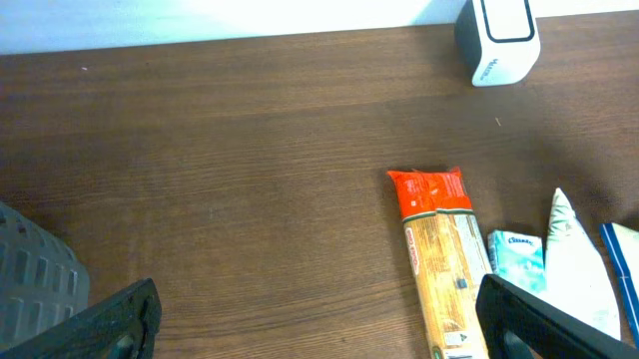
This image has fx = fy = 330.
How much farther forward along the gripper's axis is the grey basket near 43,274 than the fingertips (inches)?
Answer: 4.7 in
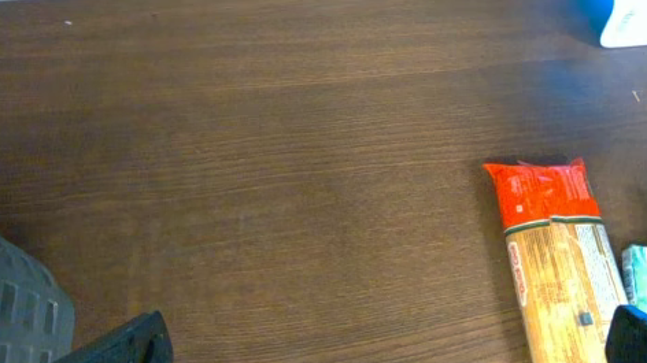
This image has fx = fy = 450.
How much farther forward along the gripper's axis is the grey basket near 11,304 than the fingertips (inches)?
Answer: 4.8 in
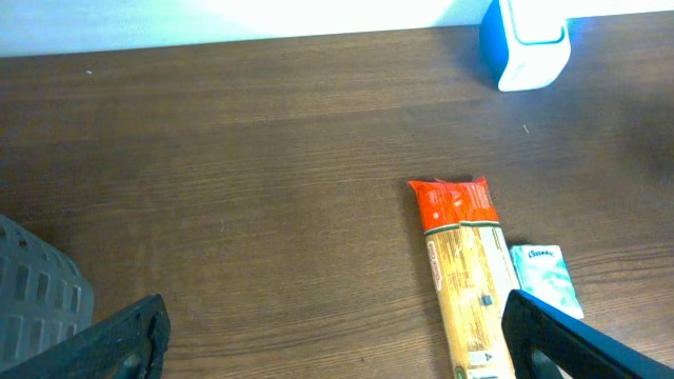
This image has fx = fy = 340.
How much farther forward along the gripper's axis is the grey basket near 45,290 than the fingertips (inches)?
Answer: 5.0 in
